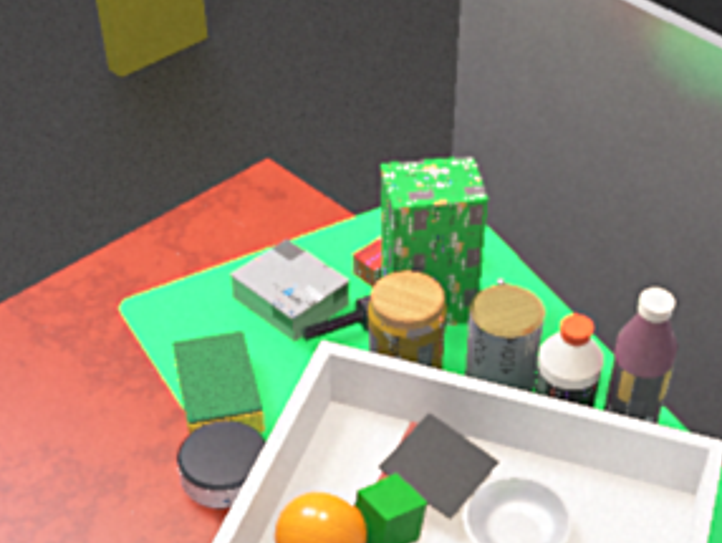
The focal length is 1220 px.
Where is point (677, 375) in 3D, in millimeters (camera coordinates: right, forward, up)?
(456, 1715, -148)

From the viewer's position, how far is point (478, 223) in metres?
1.231

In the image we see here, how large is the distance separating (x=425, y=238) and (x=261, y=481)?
30.9 cm

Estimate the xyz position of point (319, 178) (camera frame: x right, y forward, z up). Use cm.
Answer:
(-9.1, 277.7, 20.8)

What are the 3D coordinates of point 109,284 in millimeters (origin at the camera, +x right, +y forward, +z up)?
(-274, 1378, -15)

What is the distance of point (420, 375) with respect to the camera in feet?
3.836

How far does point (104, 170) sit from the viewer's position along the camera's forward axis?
279.5 cm

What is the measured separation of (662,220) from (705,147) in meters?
0.144

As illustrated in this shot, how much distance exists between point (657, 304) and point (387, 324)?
265 millimetres

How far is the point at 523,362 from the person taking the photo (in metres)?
1.193

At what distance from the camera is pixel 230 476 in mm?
1131

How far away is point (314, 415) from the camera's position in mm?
1194

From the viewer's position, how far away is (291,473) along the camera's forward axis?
45.82 inches

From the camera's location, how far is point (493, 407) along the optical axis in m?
1.163

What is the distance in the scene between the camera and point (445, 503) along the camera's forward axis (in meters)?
1.106
